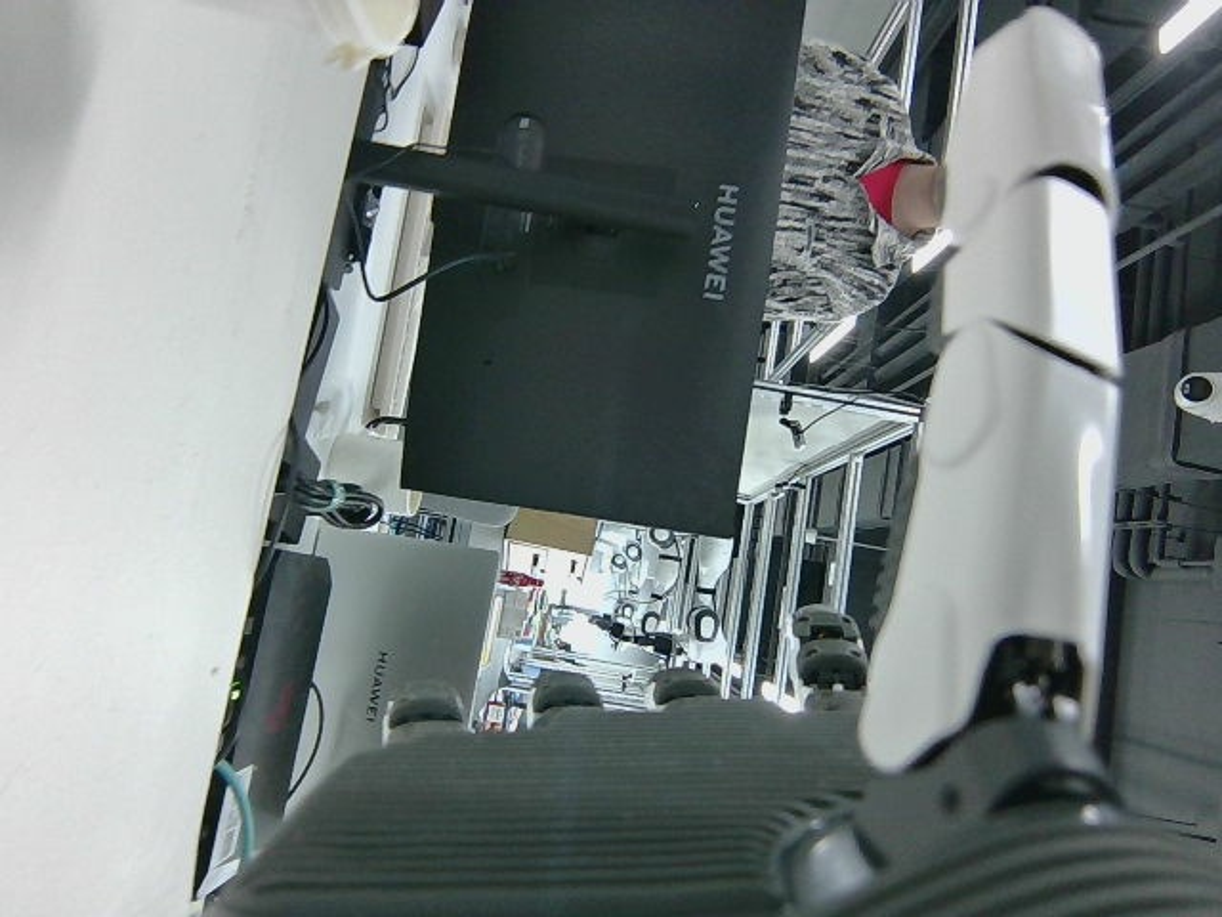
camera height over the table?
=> 7.9in
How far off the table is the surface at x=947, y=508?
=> 9.6in
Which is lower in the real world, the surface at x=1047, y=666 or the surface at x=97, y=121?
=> the surface at x=97, y=121
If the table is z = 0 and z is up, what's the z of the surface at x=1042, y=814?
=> 9.9in
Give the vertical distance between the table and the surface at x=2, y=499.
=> 0.0in
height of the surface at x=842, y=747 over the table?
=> 9.6in
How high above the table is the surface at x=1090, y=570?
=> 10.1in
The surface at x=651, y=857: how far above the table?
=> 8.5in
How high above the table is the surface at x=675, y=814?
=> 8.7in
